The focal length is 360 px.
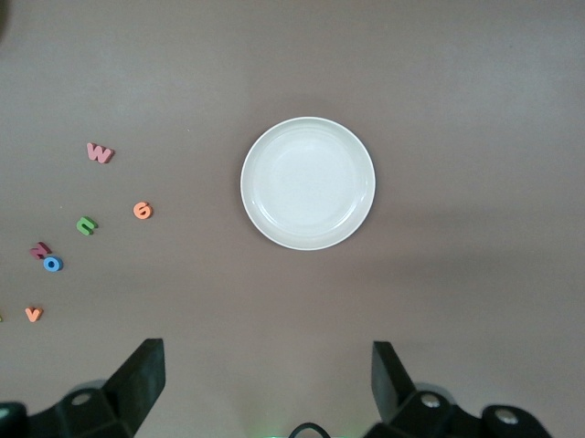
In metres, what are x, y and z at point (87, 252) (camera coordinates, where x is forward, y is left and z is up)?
(0.572, 0.338, -0.052)

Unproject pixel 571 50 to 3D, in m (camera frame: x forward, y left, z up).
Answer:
(0.500, -0.394, 0.242)

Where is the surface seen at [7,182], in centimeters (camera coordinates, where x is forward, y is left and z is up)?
(54.6, 44.8, 5.9)

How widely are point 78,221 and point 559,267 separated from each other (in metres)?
0.783

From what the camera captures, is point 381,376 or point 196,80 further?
point 196,80

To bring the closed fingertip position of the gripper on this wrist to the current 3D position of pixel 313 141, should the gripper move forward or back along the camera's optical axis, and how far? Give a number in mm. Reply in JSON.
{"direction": "forward", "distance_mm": 360}

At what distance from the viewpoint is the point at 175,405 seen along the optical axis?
2.101 ft

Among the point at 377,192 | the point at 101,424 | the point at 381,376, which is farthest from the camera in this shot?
the point at 377,192

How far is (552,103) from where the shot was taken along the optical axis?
0.516 m

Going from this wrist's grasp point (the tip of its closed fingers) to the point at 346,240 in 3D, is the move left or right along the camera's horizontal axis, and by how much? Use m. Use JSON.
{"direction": "right", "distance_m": 0.094}

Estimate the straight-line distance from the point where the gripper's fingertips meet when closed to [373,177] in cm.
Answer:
39.8

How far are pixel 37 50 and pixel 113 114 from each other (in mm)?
134

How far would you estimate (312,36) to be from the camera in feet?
1.632

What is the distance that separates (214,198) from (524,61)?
49.7cm

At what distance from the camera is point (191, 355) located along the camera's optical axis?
2.021 feet

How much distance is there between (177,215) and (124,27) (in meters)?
0.278

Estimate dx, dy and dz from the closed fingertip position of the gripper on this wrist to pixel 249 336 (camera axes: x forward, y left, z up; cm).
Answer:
(44.2, 6.8, -13.9)

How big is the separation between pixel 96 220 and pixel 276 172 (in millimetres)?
298

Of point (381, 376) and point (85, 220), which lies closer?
point (381, 376)

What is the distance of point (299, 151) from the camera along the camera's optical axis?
1.736 feet

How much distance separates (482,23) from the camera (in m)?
0.493

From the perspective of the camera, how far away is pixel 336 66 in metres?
0.506

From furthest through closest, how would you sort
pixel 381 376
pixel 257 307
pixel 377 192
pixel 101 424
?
pixel 257 307, pixel 377 192, pixel 381 376, pixel 101 424

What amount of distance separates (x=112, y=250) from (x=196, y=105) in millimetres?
270

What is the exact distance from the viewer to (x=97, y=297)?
591 mm

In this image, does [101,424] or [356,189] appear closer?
[101,424]

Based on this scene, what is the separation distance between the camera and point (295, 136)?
521 mm
